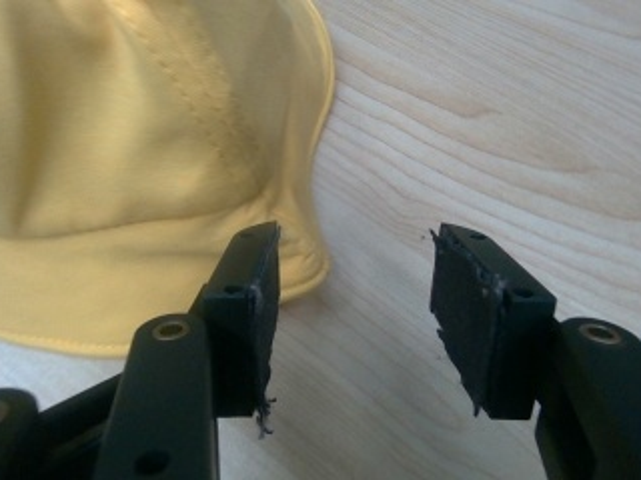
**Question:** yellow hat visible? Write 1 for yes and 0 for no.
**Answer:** 1

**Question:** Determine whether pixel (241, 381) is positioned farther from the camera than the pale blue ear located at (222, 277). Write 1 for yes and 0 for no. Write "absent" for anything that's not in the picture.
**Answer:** absent

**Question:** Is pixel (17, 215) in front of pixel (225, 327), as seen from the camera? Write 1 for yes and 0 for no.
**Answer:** 0

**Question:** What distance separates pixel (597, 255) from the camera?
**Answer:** 179 millimeters.

